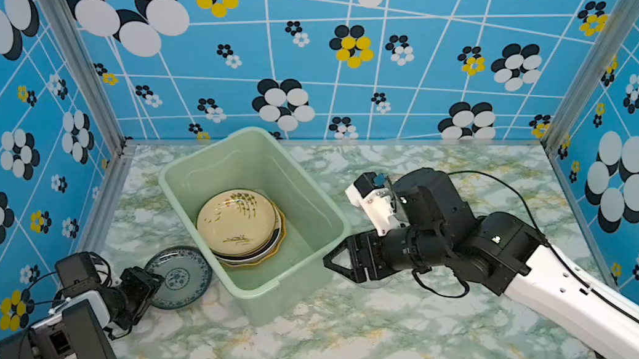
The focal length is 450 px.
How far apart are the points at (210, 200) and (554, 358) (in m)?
0.77
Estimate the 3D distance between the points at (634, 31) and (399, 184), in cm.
75.5
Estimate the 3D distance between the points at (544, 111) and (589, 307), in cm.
86.8
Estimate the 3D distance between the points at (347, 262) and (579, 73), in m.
0.72
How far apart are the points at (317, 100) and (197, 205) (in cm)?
41.2
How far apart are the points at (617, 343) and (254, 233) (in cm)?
69.9
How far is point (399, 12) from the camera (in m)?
0.99
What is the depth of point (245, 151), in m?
1.00
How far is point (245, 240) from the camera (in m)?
0.99
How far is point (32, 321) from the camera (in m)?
0.90
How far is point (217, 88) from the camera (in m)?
1.13
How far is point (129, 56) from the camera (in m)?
1.06
